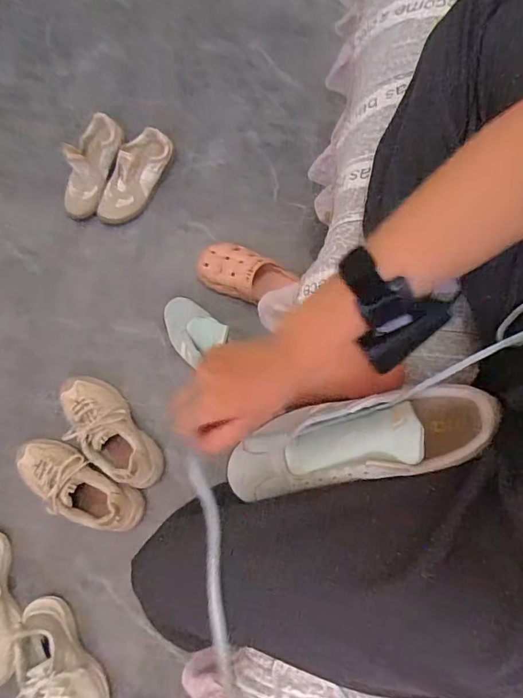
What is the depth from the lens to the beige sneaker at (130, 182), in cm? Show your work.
Edge pixels: (158, 129), (106, 224)
True span across the line of sight ≈ 23.3 cm
Span in pixels = sqrt((158 - 106)^2 + (224 - 129)^2) = 108 px
Focal length ≈ 450 px
Depth = focal length * true span / span in pixels = 450 * 23.3 / 108 = 97.1 cm
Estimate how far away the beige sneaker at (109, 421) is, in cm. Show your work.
Edge pixels: (62, 389), (160, 479)
True span across the line of sight ≈ 25.1 cm
Span in pixels = sqrt((160 - 62)^2 + (479 - 389)^2) = 133 px
Depth = focal length * true span / span in pixels = 450 * 25.1 / 133 = 84.9 cm
